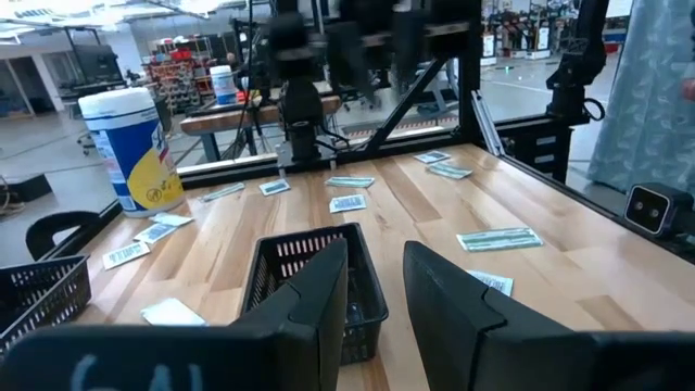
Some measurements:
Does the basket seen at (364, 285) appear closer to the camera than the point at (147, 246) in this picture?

Yep.

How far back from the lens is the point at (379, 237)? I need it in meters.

The point at (379, 237) sits about 0.462m away.

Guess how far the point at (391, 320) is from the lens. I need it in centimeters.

Roughly 32.6cm.

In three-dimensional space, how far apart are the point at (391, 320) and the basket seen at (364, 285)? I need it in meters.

approx 0.041m

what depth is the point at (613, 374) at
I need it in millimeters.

Depth: 35mm.

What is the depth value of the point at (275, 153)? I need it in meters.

It's roughly 0.798m from the lens.

